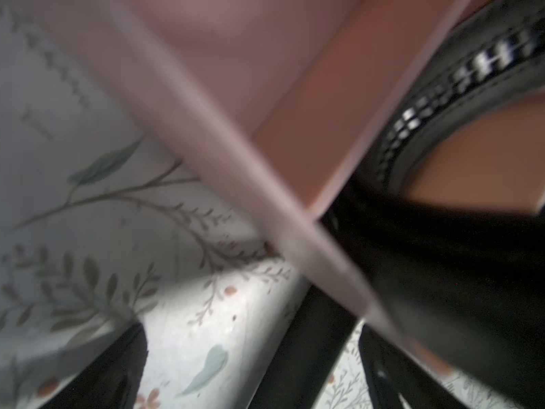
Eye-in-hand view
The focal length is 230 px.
Looking at this photo, what's the depth of the spot at pixel <24, 345> (centimeters)? Return JSON.
Answer:
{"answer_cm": 7.3}
Where along the depth axis is the spot at pixel <148, 347>, counting from the camera (centimeters)? Return JSON.
Answer:
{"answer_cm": 9.3}
Out of the spot at pixel <106, 304> and the spot at pixel <216, 334>, which one is the farther away? Return JSON.
Answer:
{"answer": "spot at pixel <216, 334>"}
Tell me the distance from the viewpoint to the spot at pixel <28, 381>. [centimeters] Return JSON.
Answer:
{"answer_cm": 7.5}
